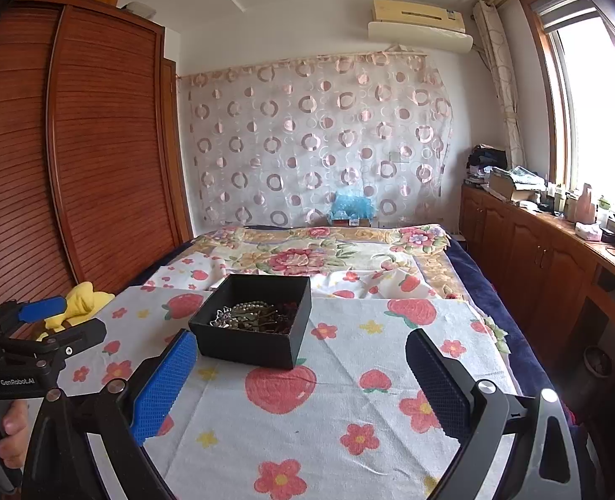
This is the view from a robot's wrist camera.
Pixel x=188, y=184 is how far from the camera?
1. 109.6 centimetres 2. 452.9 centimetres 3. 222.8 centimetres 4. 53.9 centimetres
3
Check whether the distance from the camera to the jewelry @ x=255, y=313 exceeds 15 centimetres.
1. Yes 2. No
1
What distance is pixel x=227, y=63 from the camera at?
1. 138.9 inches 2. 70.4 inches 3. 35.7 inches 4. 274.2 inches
2
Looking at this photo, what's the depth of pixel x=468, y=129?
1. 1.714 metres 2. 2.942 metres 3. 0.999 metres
1
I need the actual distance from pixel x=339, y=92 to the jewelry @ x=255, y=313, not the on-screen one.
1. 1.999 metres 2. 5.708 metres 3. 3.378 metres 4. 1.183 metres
1
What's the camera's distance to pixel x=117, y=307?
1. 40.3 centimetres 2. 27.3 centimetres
1
